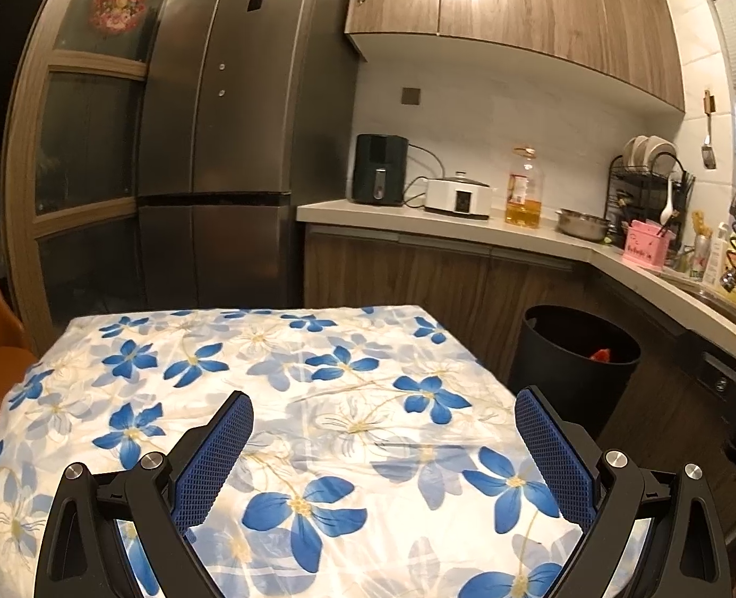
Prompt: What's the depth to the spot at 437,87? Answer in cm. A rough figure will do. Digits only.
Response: 129

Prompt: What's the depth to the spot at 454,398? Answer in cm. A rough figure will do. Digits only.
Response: 40

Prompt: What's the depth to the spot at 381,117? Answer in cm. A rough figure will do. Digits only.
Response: 139

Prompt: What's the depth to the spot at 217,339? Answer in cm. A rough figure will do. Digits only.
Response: 47

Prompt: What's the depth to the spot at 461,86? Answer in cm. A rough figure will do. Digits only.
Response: 126

